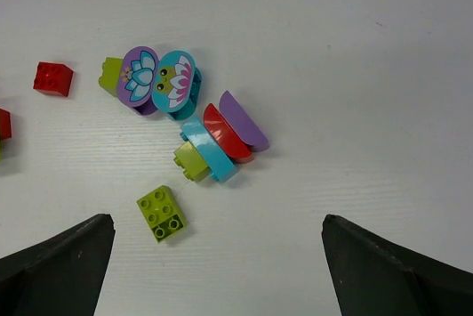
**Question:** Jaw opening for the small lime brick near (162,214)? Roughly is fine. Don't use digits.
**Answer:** three centimetres

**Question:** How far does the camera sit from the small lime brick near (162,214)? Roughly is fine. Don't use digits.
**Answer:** thirty-four centimetres

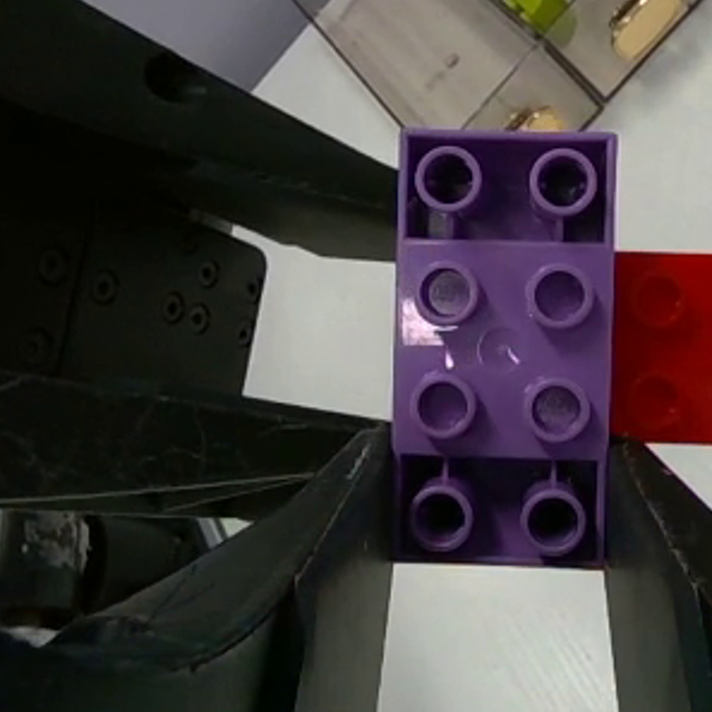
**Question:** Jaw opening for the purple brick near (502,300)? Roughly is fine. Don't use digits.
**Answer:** three centimetres

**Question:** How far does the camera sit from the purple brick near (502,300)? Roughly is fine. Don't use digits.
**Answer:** thirteen centimetres

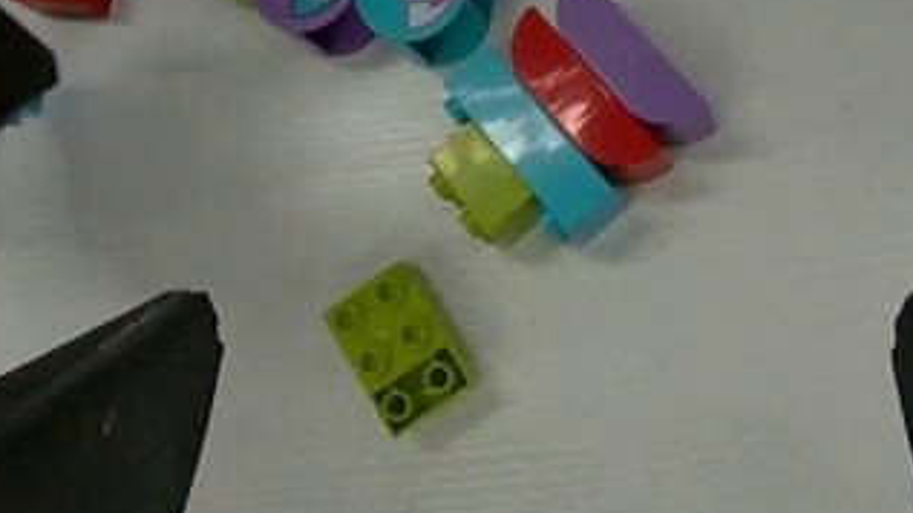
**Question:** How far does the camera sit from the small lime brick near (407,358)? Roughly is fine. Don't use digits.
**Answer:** thirty-five centimetres

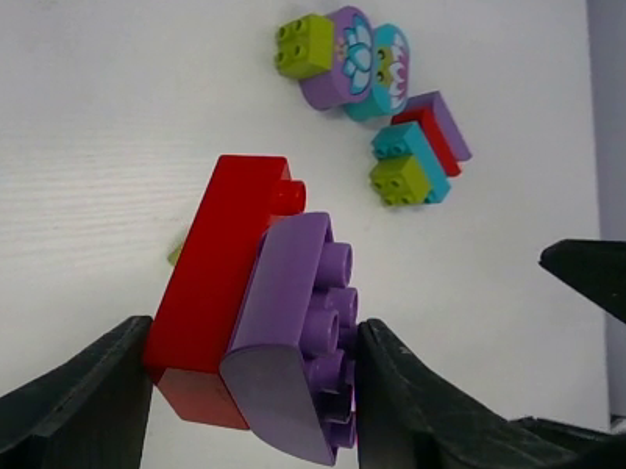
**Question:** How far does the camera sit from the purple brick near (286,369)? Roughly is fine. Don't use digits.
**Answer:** twelve centimetres

